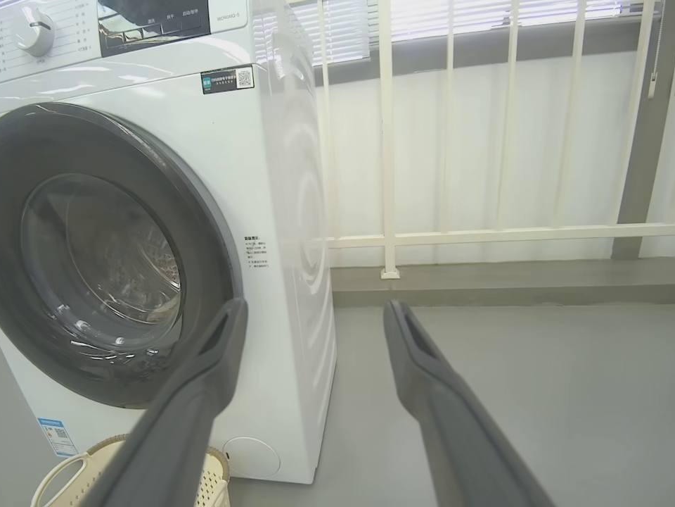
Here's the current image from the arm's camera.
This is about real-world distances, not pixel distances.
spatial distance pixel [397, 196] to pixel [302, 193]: 2.9 feet
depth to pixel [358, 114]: 4.5 feet
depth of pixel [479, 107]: 4.3 feet
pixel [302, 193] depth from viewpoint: 2.0 feet
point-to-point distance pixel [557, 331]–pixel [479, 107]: 2.7 feet
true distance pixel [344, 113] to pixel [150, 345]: 3.7 feet
